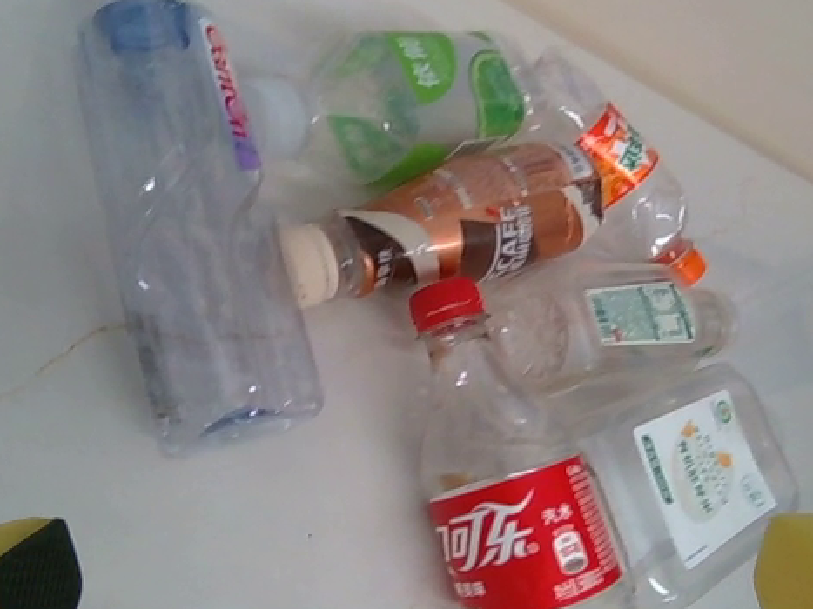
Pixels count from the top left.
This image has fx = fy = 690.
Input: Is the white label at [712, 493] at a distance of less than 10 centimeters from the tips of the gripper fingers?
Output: No
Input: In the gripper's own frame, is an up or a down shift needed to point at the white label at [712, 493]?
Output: To aim directly at the white label at [712, 493], the end effector must shift, in its own frame, down.
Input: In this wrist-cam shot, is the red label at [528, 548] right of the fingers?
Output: Yes
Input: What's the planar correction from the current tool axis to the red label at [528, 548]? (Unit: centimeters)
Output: Aligning the claw with the red label at [528, 548] in the gripper's frame takes 4.0 centimeters right and 10.6 centimeters down.
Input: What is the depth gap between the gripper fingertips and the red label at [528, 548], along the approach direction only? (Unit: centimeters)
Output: The remaining forward travel before the fingers are even with the red label at [528, 548] is 10.4 centimeters.
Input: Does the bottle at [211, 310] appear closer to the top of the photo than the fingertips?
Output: Yes.
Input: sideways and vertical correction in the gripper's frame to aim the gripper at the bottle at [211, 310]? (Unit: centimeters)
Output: Aligning the claw with the bottle at [211, 310] in gripper coordinates takes 6.2 centimeters left and 2.4 centimeters down.
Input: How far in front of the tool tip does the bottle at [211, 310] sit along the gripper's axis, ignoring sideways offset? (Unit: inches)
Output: Along the gripper's pointing direction, the bottle at [211, 310] lies ahead of the fingertips by 4.7 inches.
